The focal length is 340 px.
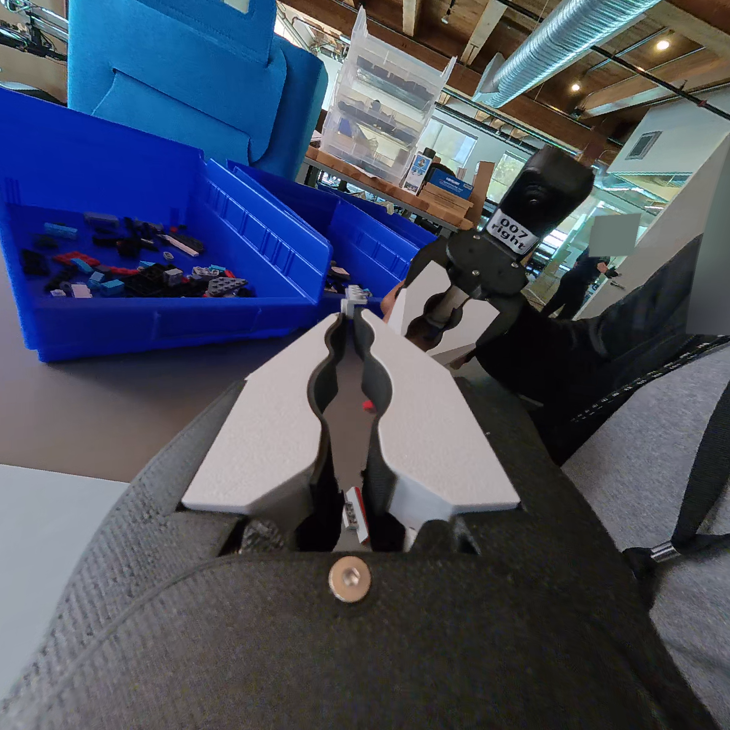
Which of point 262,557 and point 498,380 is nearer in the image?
point 262,557

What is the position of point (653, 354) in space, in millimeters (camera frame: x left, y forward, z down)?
(-258, 319, -10)

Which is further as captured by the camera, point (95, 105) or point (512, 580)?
point (95, 105)

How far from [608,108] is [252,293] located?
680.1cm

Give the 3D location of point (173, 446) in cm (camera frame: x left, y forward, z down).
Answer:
(4.3, 7.5, 1.8)

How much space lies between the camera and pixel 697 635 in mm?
202

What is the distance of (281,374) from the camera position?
97 millimetres

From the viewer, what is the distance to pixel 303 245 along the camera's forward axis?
1.036 ft

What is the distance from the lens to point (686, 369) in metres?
0.273

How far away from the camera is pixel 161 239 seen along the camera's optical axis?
0.390 metres

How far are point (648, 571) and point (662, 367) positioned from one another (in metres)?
0.163

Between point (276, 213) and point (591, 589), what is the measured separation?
0.361 m

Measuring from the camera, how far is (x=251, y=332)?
0.277 meters

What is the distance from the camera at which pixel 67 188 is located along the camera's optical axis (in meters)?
0.342

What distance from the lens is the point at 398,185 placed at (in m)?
1.551

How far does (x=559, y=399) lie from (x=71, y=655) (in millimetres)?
462

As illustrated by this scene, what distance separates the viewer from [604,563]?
0.194ft

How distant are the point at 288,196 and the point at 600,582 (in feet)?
1.923

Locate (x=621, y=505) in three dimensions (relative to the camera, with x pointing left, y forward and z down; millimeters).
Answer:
(-190, 270, 104)

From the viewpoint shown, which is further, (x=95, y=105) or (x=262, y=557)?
(x=95, y=105)

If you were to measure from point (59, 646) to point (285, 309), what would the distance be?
25.9 cm
